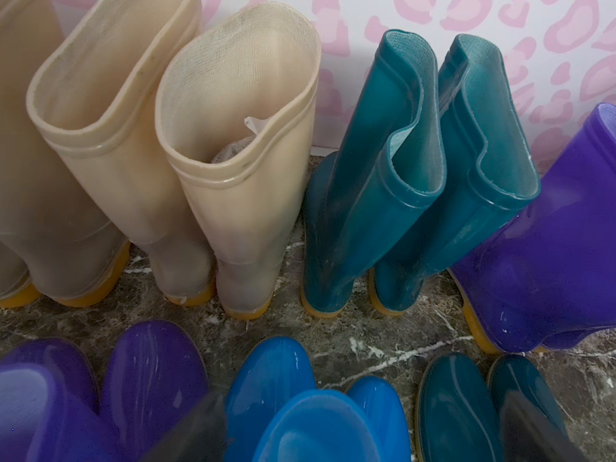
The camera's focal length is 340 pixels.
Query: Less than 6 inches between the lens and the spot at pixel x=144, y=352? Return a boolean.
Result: false
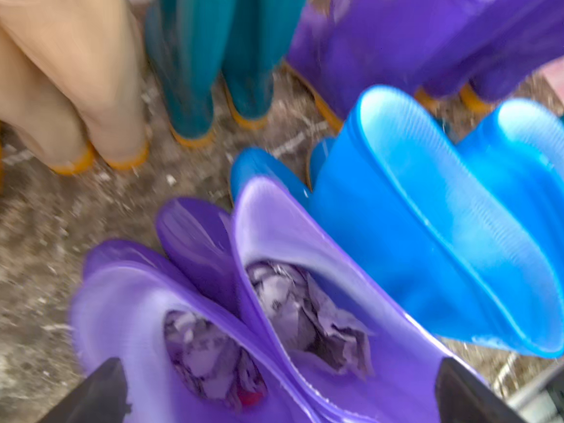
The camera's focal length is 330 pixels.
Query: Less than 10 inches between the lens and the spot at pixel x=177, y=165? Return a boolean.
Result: false
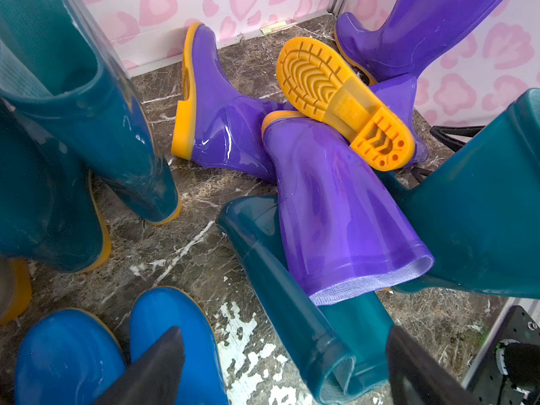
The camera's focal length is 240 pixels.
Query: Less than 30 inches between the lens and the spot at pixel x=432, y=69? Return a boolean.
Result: true
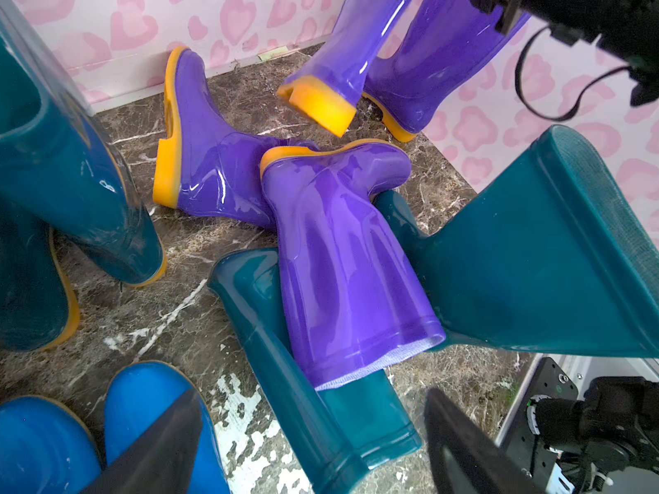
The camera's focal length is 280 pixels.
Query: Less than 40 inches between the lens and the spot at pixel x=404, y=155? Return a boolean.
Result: true
